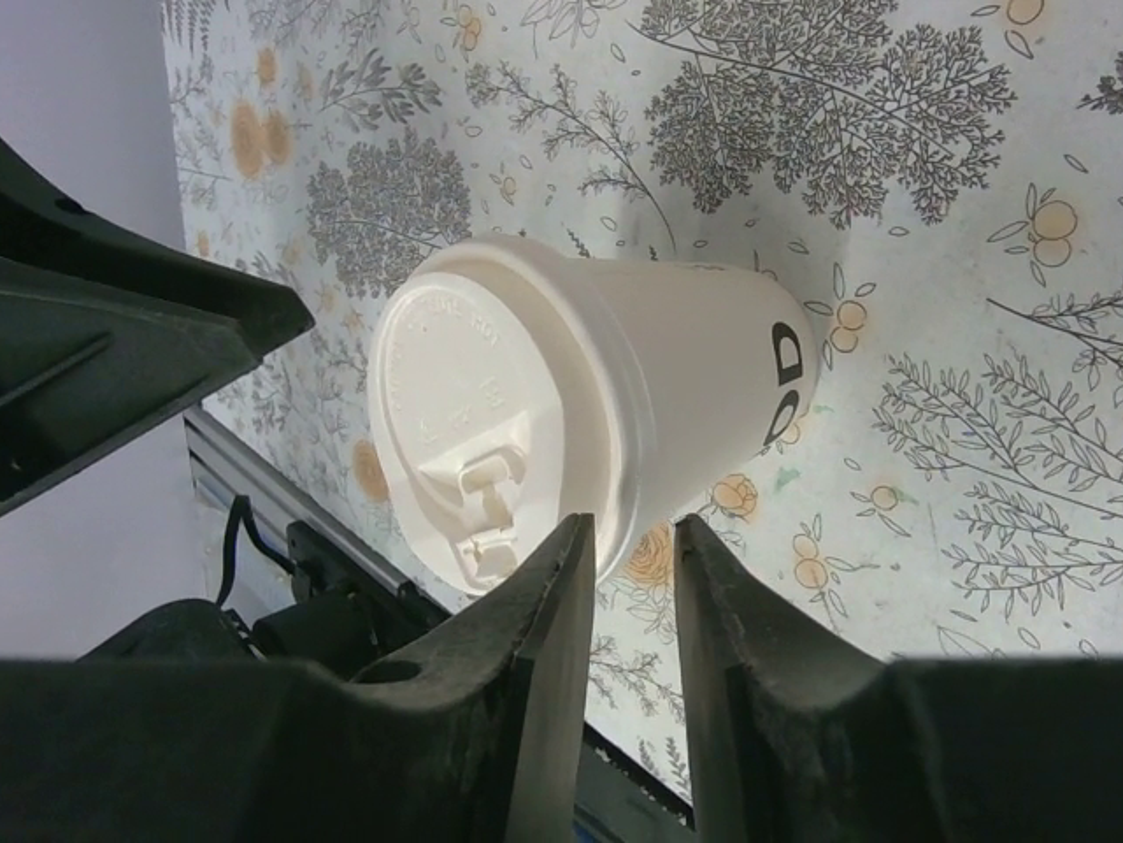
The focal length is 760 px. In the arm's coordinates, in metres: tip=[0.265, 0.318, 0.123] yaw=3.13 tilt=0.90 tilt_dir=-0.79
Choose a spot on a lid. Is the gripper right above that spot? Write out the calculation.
Lid: pixel (467, 403)
Spot straight below the gripper: (890, 405)
Gap right in the picture ≈ -0.051 m
Gap up in the picture ≈ 0.015 m
Picture right, in the arm's axes = (cos(yaw), sin(yaw)) = (cos(3.13), sin(3.13)) = (-1.000, 0.012)
Picture up, in the arm's axes = (-sin(yaw), cos(yaw)) = (-0.012, -1.000)
Move = gap right · picture right + gap up · picture up = -0.051 · (-1.000, 0.012) + 0.015 · (-0.012, -1.000) = (0.051, -0.016) m
New position = tip + move = (0.265, 0.318) + (0.051, -0.016) = (0.316, 0.302) m
Length of the move = √(0.051² + (-0.016)²) = 0.053 m
Lined up (within 0.02 m)? 0.053 ≥ 0.02, so no
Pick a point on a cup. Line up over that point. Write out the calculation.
Cup: pixel (585, 381)
Spot straight below the gripper: (890, 405)
Gap right in the picture ≈ -0.019 m
Gap up in the picture ≈ 0.024 m
Picture right, in the arm's axes = (cos(yaw), sin(yaw)) = (cos(3.13), sin(3.13)) = (-1.000, 0.012)
Picture up, in the arm's axes = (-sin(yaw), cos(yaw)) = (-0.012, -1.000)
Move = gap right · picture right + gap up · picture up = -0.019 · (-1.000, 0.012) + 0.024 · (-0.012, -1.000) = (0.019, -0.024) m
New position = tip + move = (0.265, 0.318) + (0.019, -0.024) = (0.284, 0.294) m
Length of the move = √(0.019² + (-0.024)²) = 0.031 m
Lined up already (within 0.02 m)? 0.031 ≥ 0.02, so no
